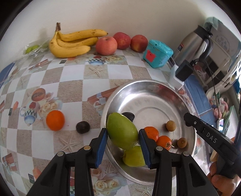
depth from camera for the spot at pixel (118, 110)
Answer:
191 mm.
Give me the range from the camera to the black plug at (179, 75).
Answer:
254 mm.
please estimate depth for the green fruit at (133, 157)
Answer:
129 mm.
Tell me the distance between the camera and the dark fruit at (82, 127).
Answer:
146 mm.
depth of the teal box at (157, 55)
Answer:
254 mm.
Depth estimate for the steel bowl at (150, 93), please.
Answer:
232 mm.
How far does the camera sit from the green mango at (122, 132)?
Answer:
103 mm.
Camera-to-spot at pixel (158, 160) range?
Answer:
63 mm.
